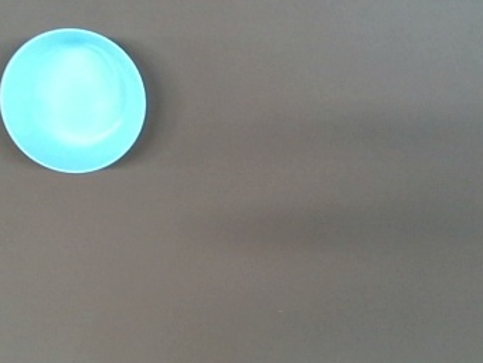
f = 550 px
<question>I'm curious how wide the light blue bowl is. Measure in cm. Answer in JSON.</question>
<answer>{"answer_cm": 12.1}</answer>
